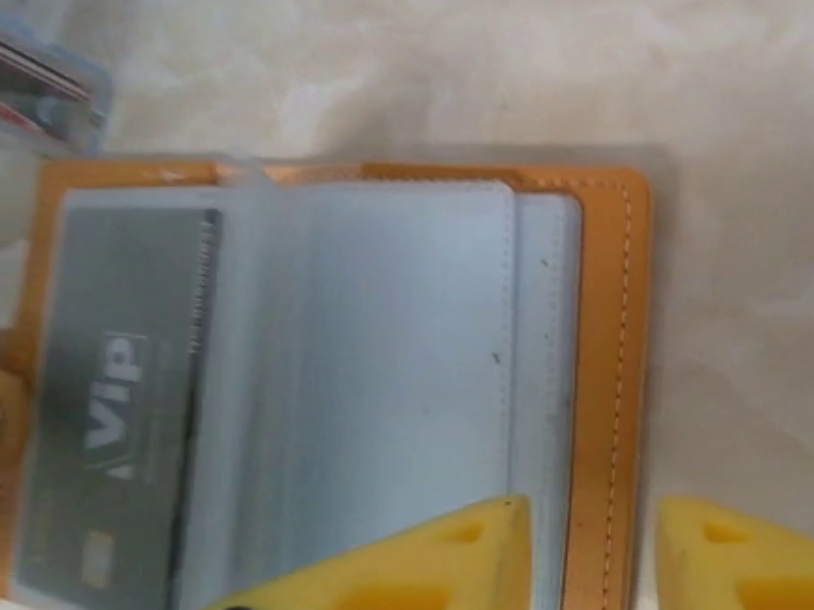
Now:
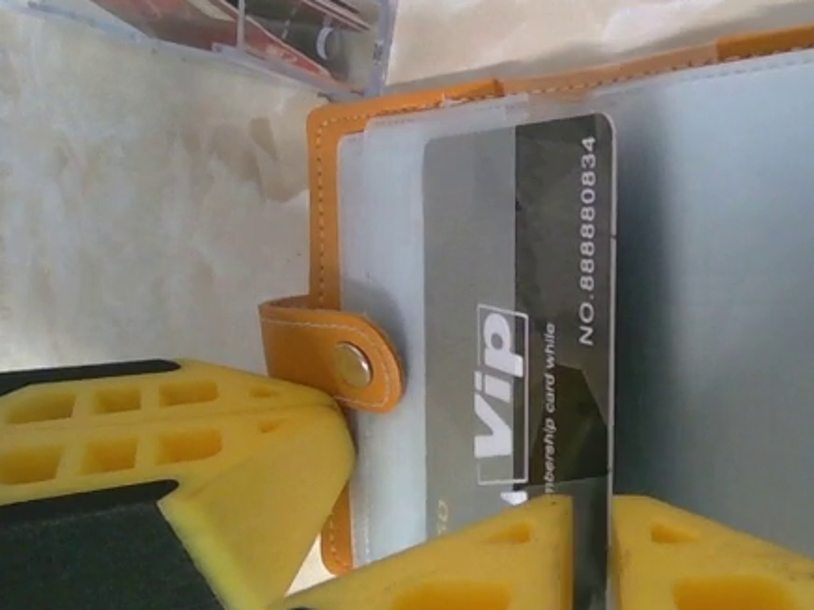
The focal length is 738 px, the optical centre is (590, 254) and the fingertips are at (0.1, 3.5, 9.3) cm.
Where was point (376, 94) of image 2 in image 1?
[92, 154]
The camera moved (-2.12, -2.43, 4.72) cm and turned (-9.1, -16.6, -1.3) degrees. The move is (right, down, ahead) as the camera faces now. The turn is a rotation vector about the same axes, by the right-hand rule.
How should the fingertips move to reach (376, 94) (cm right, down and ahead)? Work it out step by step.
In image 1: (92, 154)
Lens distortion: small
Without the rotation = (92, 154) rotated by (9.1, 16.6, 1.3) degrees = (351, 44)
Parallax in y = 44 - 94 = -50 px
Pixels from centre = 44 - 254 = -210 px
Depth = (focal length * move down - pixels from centre * move ahead) / parallax = (738 * (-2.43) - (-210) * 4.72) / (-50) = (-1793.34 - (-991.2)) / (-50) = -802.14 / (-50) = 16.0 cm
Right of the camera = (x - centre x) * depth / focal length = (376 - 590) * 16.0 / 738 = -4.6 cm
Down from the camera = (y - centre y) * depth / focal length = (94 - 254) * 16.0 / 738 = -3.5 cm
Offset = (right, down, depth) - fingertips = (-4.6, -3.5, 16.0) - (0.1, 3.5, 9.3) = (-4.7, -7.0, 6.7) cm
Would closing now pinch that exact spot? no
